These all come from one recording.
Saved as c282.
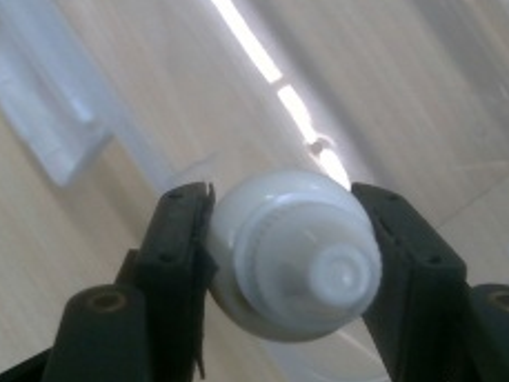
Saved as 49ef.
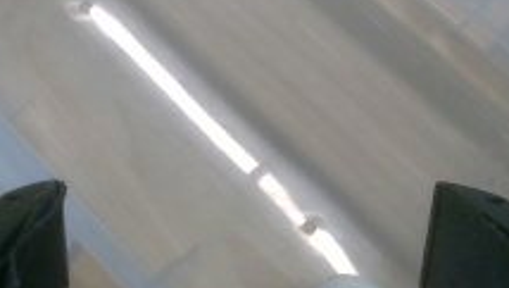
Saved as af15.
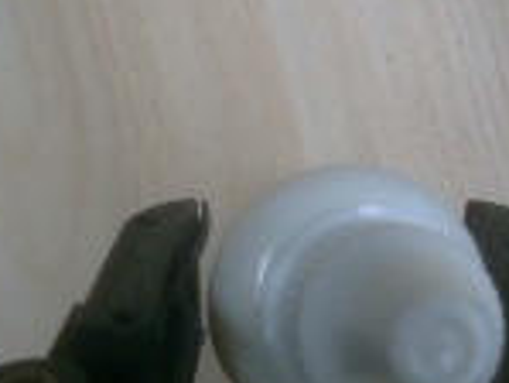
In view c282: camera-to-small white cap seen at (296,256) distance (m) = 0.076
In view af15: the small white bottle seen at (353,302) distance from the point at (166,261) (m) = 0.023
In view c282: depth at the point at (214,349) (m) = 0.250
